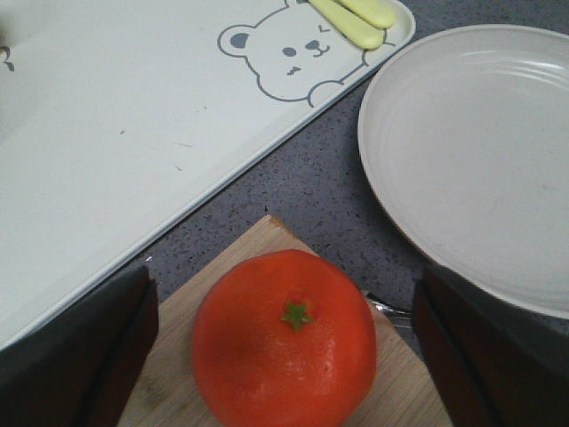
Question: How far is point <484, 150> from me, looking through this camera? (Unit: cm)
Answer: 27.1

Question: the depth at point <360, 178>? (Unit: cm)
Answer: 26.1

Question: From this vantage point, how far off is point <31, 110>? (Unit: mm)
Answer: 280

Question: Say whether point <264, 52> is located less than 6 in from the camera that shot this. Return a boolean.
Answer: false

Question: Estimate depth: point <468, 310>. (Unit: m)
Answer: 0.088

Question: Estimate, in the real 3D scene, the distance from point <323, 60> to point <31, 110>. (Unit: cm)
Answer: 19.4

